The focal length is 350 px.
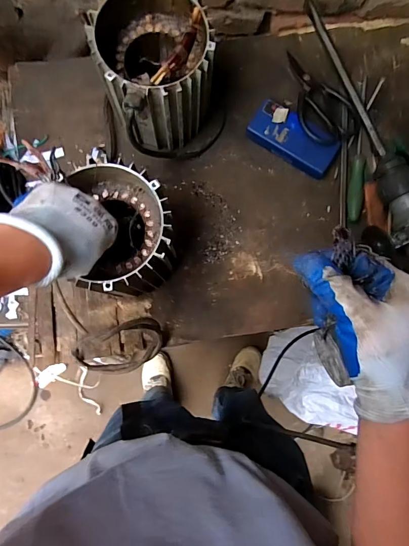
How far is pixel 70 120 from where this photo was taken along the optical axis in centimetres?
53.3

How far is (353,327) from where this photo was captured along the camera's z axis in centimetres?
26.6

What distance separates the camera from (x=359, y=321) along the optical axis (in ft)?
0.866

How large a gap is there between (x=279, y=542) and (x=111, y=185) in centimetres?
39.1

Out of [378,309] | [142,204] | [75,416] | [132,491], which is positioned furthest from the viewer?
[75,416]

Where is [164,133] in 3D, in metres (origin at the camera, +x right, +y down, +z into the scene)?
(-0.055, -0.192, 0.487)

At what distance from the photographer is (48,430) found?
1227 millimetres

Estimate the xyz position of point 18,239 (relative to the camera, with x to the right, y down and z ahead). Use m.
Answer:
(-0.141, -0.025, 0.269)

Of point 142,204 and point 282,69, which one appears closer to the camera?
point 142,204

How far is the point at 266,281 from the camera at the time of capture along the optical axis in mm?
533

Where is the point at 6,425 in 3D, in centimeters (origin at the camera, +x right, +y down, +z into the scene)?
(-68.9, 53.0, 123.3)

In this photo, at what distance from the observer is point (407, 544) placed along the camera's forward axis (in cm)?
26.6

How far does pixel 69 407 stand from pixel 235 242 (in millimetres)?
1018

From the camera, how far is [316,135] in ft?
1.681

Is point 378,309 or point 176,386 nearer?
point 378,309

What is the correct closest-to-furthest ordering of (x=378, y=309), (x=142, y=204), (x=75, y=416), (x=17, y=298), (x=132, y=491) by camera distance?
(x=378, y=309), (x=132, y=491), (x=142, y=204), (x=17, y=298), (x=75, y=416)

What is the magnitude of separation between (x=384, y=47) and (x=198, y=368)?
101.7cm

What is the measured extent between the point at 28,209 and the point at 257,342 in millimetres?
1049

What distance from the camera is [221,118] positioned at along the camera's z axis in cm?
53.7

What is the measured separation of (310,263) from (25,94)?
49.3cm

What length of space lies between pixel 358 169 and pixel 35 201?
17.33 inches

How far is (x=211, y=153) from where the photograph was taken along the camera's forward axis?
0.538 m
